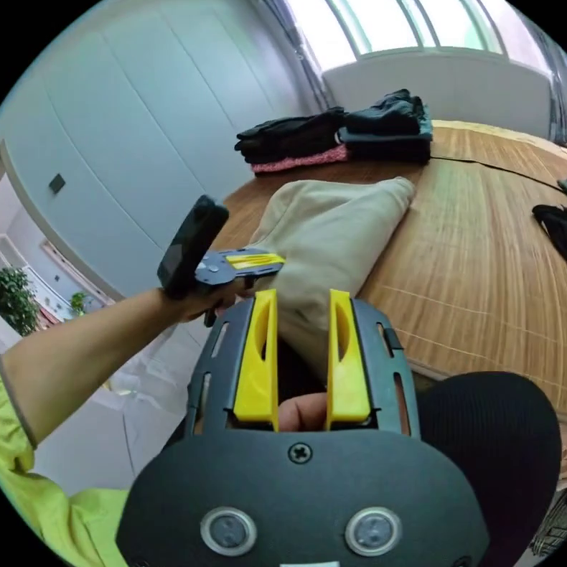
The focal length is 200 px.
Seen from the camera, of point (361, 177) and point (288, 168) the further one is point (288, 168).
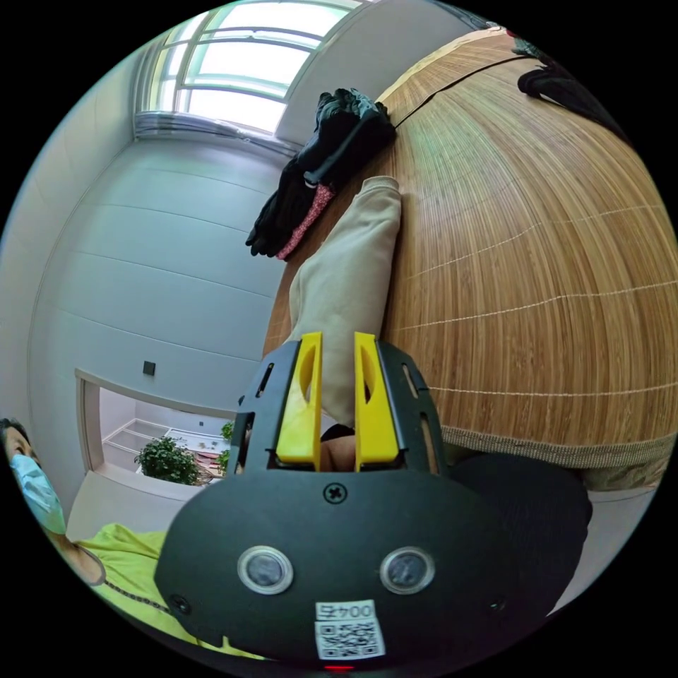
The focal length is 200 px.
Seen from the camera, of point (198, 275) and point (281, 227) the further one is point (198, 275).
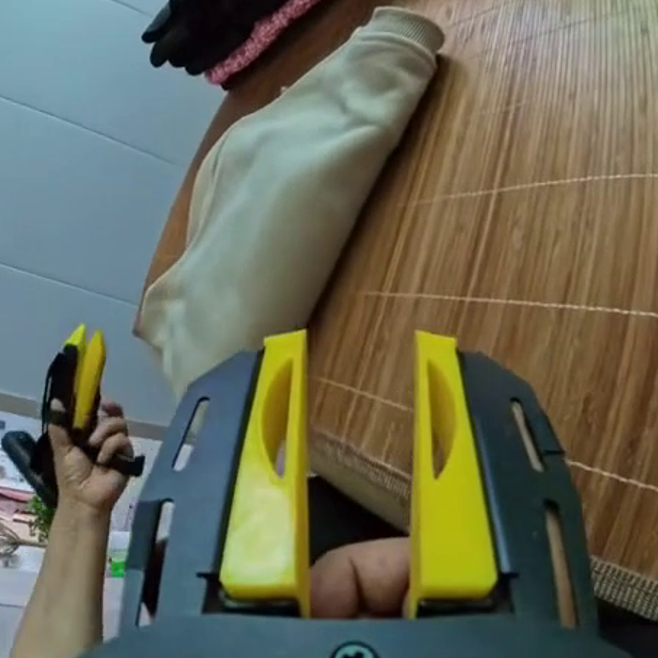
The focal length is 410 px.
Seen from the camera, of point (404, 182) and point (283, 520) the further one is point (404, 182).
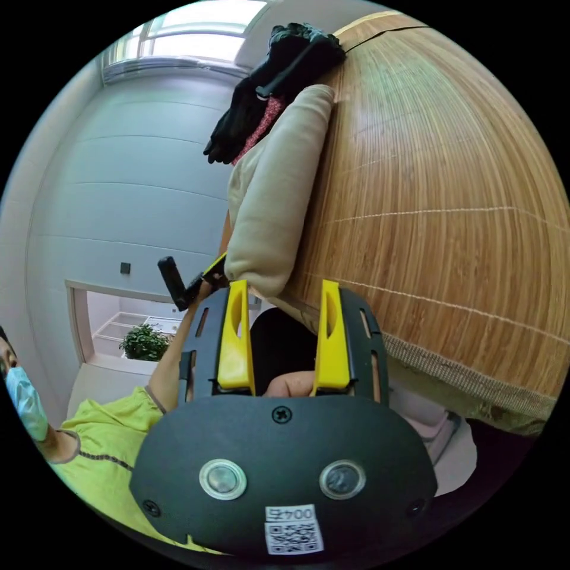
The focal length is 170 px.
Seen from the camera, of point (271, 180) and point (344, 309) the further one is point (271, 180).
